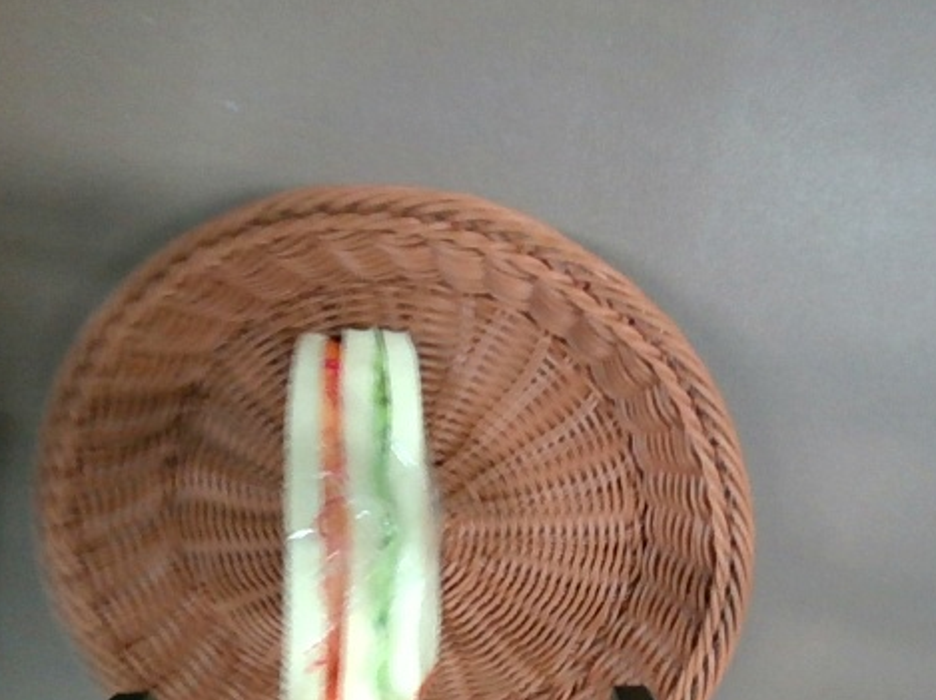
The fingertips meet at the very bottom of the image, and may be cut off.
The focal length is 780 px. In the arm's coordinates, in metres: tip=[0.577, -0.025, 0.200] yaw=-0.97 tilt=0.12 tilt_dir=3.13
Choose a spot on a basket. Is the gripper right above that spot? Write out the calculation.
Basket: pixel (583, 451)
Going straight down, the gripper lands at: (488, 452)
Gap right in the image ≈ 0.041 m
Gap up in the image ≈ 0.000 m
Image right, in the arm's axes = (cos(yaw), sin(yaw)) = (cos(-0.97), sin(-0.97)) = (0.565, -0.825)
Image up, in the arm's axes = (-sin(yaw), cos(yaw)) = (0.825, 0.565)
Move = gap right × image right + gap up × image up = 0.041 × (0.565, -0.825) + 0.000 × (0.825, 0.565) = (0.023, -0.034) m
New position = tip + move = (0.577, -0.025) + (0.023, -0.034) = (0.600, -0.059) m
Length of the move = √(0.023² + (-0.034)²) = 0.041 m
Lined up (within 0.02 m)? 0.041 ≥ 0.02, so no
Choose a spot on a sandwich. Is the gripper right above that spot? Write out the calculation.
Sandwich: pixel (358, 531)
Going straight down, the gripper lands at: (488, 452)
Gap right in the image ≈ -0.043 m
Gap up in the image ≈ -0.011 m
Image right, in the arm's axes = (cos(yaw), sin(yaw)) = (cos(-0.97), sin(-0.97)) = (0.565, -0.825)
Image up, in the arm's axes = (-sin(yaw), cos(yaw)) = (0.825, 0.565)
Move = gap right × image right + gap up × image up = -0.043 × (0.565, -0.825) + (-0.011) × (0.825, 0.565) = (-0.033, 0.029) m
New position = tip + move = (0.577, -0.025) + (-0.033, 0.029) = (0.544, 0.004) m
Length of the move = √((-0.033)² + 0.029²) = 0.044 m
Lined up (within 0.02 m)? 0.044 ≥ 0.02, so no
